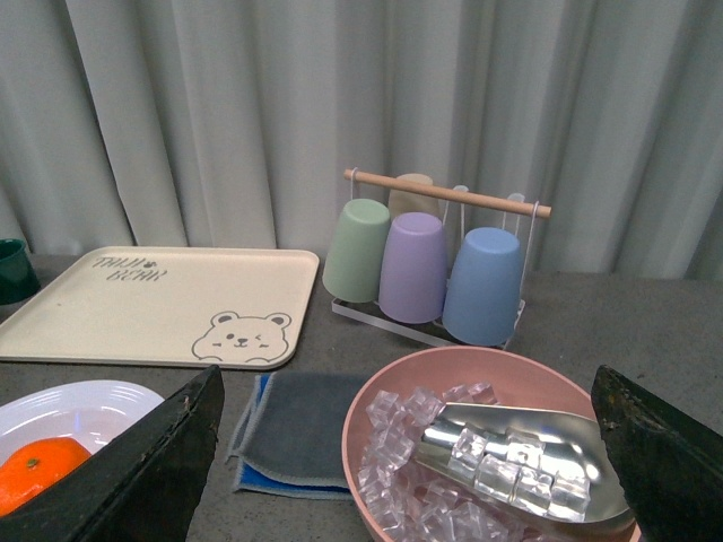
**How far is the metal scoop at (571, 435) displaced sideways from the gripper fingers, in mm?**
Around 136 millimeters right.

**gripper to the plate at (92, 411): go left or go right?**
The answer is left.

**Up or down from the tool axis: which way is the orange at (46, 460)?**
Move down.

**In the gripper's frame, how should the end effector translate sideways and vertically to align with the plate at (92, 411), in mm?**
The gripper should go 268 millimeters left and 258 millimeters down.

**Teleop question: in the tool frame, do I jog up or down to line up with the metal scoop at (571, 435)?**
You'd move down.

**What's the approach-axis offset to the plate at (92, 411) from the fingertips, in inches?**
9.0 inches ahead.

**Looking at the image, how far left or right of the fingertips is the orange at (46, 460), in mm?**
Looks like 252 millimeters left.

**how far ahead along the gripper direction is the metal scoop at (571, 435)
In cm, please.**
Still 13.7 centimeters.

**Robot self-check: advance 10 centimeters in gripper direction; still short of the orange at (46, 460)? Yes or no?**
yes

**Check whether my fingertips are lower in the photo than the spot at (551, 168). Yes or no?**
Yes.

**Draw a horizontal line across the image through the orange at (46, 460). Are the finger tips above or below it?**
The finger tips appear above the orange at (46, 460) in the image.

